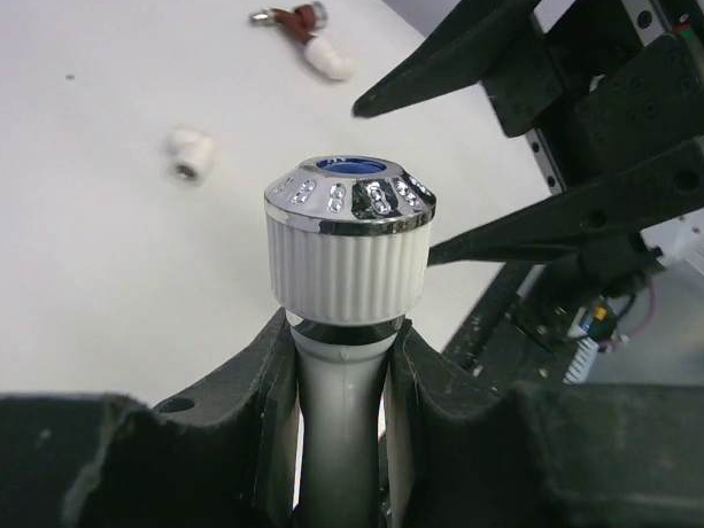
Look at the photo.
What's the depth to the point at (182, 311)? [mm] about 432 millimeters
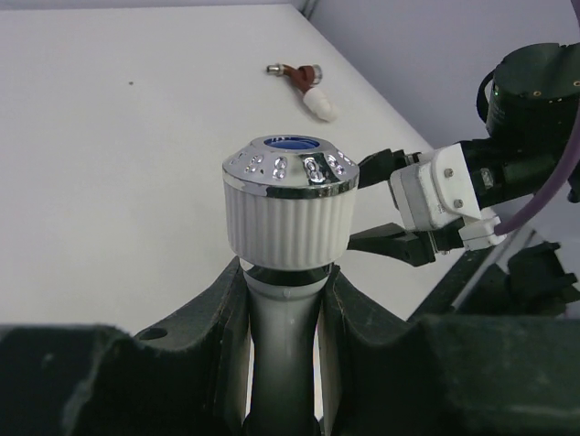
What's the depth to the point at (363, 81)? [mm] about 821 millimeters
